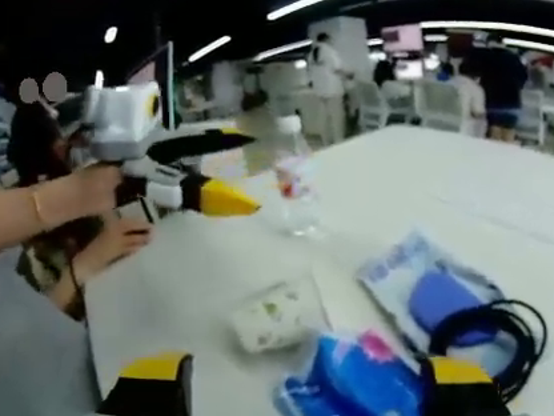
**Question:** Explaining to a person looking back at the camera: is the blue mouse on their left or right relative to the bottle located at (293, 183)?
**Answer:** Left.

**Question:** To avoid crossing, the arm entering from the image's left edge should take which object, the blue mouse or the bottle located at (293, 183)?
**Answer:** The bottle.

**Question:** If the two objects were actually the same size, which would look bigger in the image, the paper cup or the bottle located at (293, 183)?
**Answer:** The paper cup.

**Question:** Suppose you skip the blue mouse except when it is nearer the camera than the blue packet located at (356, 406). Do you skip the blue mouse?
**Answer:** Yes.

